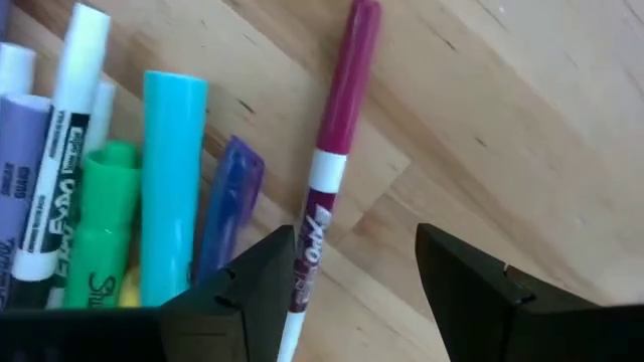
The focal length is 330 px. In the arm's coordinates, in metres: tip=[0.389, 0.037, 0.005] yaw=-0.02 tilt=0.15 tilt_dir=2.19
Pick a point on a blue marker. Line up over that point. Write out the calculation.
Blue marker: pixel (226, 205)
Where the gripper would land: (358, 220)
Error right in the image: about -0.044 m
Error up in the image: about 0.010 m
Image right, in the arm's axes = (cos(yaw), sin(yaw)) = (cos(-0.02), sin(-0.02)) = (1.000, -0.020)
Image up, in the arm's axes = (-sin(yaw), cos(yaw)) = (0.020, 1.000)
Move = error right * image right + error up * image up = -0.044 * (1.000, -0.020) + 0.010 * (0.020, 1.000) = (-0.044, 0.011) m
Goal = tip + move = (0.389, 0.037) + (-0.044, 0.011) = (0.345, 0.048) m
Length of the move = sqrt((-0.044)^2 + 0.011^2) = 0.045 m
Already lined up (within 0.02 m)? 0.045 >= 0.02, so no
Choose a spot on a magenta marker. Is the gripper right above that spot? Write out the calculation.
Magenta marker: pixel (337, 131)
Where the gripper would land: (358, 220)
Error right in the image: about -0.008 m
Error up in the image: about 0.035 m
Image right, in the arm's axes = (cos(yaw), sin(yaw)) = (cos(-0.02), sin(-0.02)) = (1.000, -0.020)
Image up, in the arm's axes = (-sin(yaw), cos(yaw)) = (0.020, 1.000)
Move = error right * image right + error up * image up = -0.008 * (1.000, -0.020) + 0.035 * (0.020, 1.000) = (-0.007, 0.035) m
Goal = tip + move = (0.389, 0.037) + (-0.007, 0.035) = (0.382, 0.072) m
Length of the move = sqrt((-0.007)^2 + 0.035^2) = 0.036 m
Lined up (within 0.02 m)? 0.036 >= 0.02, so no
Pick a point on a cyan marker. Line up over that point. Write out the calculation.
Cyan marker: pixel (172, 172)
Where the gripper would land: (358, 220)
Error right in the image: about -0.058 m
Error up in the image: about 0.023 m
Image right, in the arm's axes = (cos(yaw), sin(yaw)) = (cos(-0.02), sin(-0.02)) = (1.000, -0.020)
Image up, in the arm's axes = (-sin(yaw), cos(yaw)) = (0.020, 1.000)
Move = error right * image right + error up * image up = -0.058 * (1.000, -0.020) + 0.023 * (0.020, 1.000) = (-0.058, 0.024) m
Goal = tip + move = (0.389, 0.037) + (-0.058, 0.024) = (0.331, 0.061) m
Length of the move = sqrt((-0.058)^2 + 0.024^2) = 0.063 m
Already lined up (within 0.02 m)? 0.063 >= 0.02, so no
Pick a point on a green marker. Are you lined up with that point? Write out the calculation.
Green marker: pixel (106, 221)
Where the gripper would land: (358, 220)
Error right in the image: about -0.083 m
Error up in the image: about 0.005 m
Image right, in the arm's axes = (cos(yaw), sin(yaw)) = (cos(-0.02), sin(-0.02)) = (1.000, -0.020)
Image up, in the arm's axes = (-sin(yaw), cos(yaw)) = (0.020, 1.000)
Move = error right * image right + error up * image up = -0.083 * (1.000, -0.020) + 0.005 * (0.020, 1.000) = (-0.083, 0.007) m
Goal = tip + move = (0.389, 0.037) + (-0.083, 0.007) = (0.306, 0.044) m
Length of the move = sqrt((-0.083)^2 + 0.007^2) = 0.083 m
Lined up (within 0.02 m)? 0.083 >= 0.02, so no
